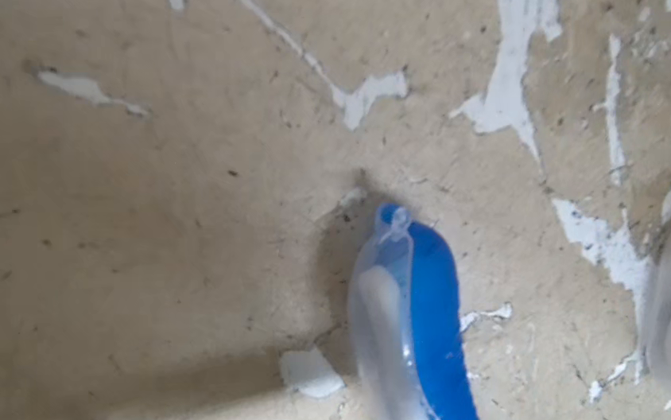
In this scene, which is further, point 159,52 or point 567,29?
point 567,29

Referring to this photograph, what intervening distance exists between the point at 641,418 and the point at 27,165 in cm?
18.6

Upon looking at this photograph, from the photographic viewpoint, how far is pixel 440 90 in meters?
0.119

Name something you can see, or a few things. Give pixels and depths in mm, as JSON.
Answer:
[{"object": "toothbrush", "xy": [431, 401], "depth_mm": 116}]

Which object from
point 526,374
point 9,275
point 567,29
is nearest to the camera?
point 9,275

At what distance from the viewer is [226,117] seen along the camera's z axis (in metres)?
0.103

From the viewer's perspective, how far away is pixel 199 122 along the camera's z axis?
0.334ft

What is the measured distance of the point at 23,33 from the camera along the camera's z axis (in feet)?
0.290

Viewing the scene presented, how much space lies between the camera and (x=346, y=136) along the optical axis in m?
0.113

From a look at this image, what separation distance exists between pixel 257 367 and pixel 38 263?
4.9 cm

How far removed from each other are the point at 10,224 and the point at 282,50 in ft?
0.189

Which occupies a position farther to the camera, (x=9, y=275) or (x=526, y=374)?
(x=526, y=374)

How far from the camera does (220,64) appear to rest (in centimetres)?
10.1

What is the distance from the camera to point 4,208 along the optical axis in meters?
0.092

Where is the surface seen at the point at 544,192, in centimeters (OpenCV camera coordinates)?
(5.1, -0.3, 13.6)

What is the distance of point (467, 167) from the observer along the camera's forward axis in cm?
12.6

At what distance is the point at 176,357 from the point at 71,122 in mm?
48

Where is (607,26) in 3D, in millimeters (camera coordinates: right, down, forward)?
(62, -38, 131)
